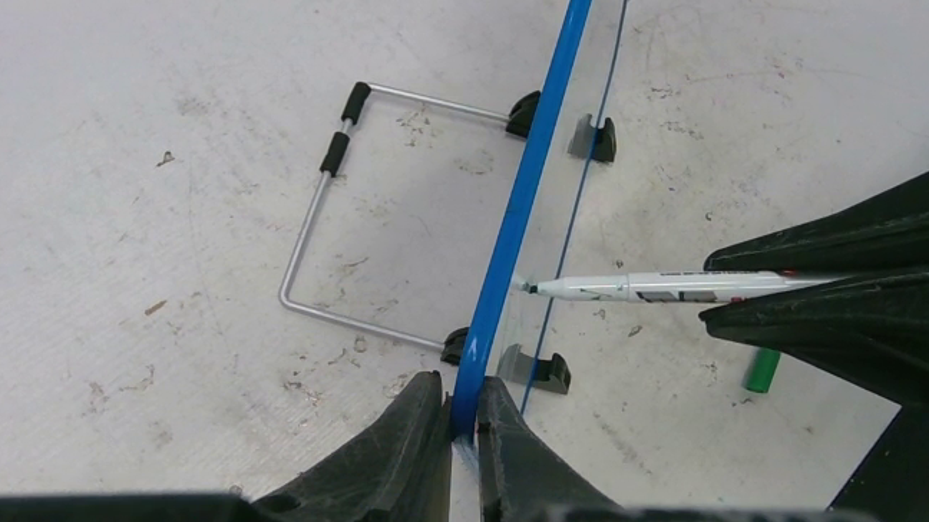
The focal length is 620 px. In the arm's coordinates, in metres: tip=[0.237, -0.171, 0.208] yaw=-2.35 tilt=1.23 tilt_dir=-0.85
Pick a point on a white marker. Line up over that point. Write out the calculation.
White marker: at (661, 287)
Going straight down, the gripper lands at: (461, 387)
Gap right in the image ≈ 0.067 m
Gap up in the image ≈ 0.041 m
Image right, in the arm's axes = (cos(yaw), sin(yaw)) = (cos(-2.35), sin(-2.35)) = (-0.703, -0.711)
Image up, in the arm's axes = (-sin(yaw), cos(yaw)) = (0.711, -0.703)
Move = gap right × image right + gap up × image up = 0.067 × (-0.703, -0.711) + 0.041 × (0.711, -0.703) = (-0.018, -0.076) m
New position = tip + move = (0.237, -0.171) + (-0.018, -0.076) = (0.219, -0.247) m
Distance to move = √((-0.018)² + (-0.076)²) = 0.078 m
Already lined up (within 0.02 m)? 0.078 ≥ 0.02, so no
